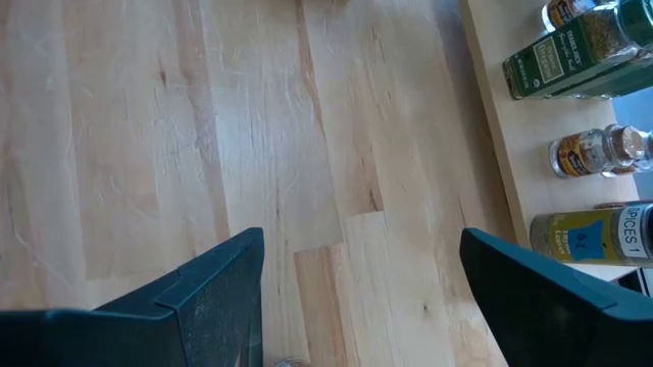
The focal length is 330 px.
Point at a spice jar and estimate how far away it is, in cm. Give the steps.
Location: (595, 151)
Opposite edges: (592, 130), (601, 172)
Apparent size = √((601 − 592)² + (172 − 130)²) = 43 px
Actual size ≈ 3.9 cm
Distance from the camera = focal length × actual size ÷ apparent size = 330 × 3.9 ÷ 43 = 29.9 cm
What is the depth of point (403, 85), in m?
0.322
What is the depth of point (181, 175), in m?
0.230
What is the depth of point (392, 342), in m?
0.271
